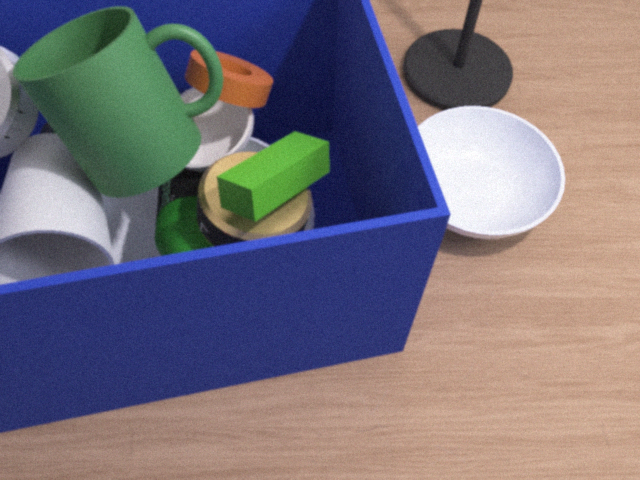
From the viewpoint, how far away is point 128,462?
1.674 ft

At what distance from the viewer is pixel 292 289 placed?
41.2cm

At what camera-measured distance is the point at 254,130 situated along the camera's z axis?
0.66 meters

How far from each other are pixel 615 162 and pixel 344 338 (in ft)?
1.22

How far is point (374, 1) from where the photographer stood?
2.611 feet

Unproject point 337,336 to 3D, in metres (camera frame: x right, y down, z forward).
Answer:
(0.014, 0.075, 0.498)

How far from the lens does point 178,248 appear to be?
487 mm

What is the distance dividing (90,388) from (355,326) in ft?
0.67

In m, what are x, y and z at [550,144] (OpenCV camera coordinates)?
(0.224, -0.093, 0.624)

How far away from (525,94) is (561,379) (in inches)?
13.01

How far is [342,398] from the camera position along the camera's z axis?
53.9 cm

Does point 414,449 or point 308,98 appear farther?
point 308,98

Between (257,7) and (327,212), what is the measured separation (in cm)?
20.2

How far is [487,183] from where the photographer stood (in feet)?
2.13

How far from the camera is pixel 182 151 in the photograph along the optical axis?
0.44 m

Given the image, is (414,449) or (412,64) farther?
(412,64)

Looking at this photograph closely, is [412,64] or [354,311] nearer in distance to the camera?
[354,311]
